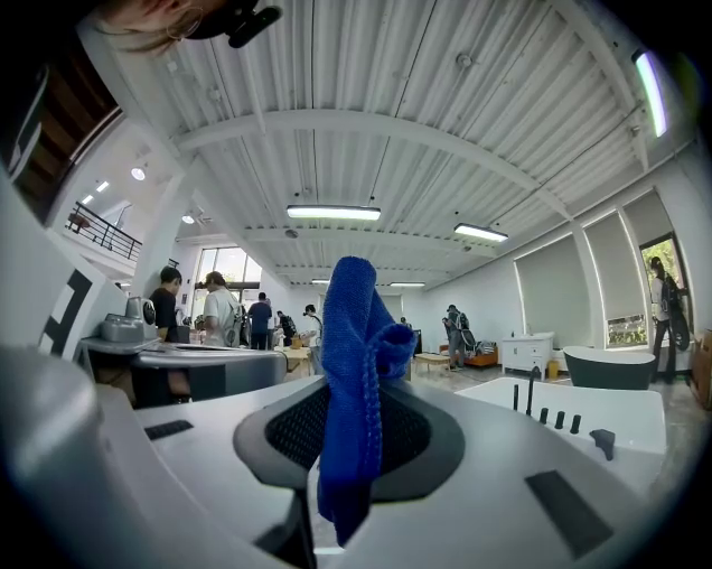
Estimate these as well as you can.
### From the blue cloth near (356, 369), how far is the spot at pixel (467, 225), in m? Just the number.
2.845

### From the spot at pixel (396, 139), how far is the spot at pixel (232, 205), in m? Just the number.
2.386

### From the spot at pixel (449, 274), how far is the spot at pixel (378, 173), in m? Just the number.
4.043

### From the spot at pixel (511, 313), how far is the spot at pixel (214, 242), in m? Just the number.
9.634

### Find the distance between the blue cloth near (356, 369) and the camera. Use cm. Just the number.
6.4

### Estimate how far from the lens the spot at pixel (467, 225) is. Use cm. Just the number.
220.0

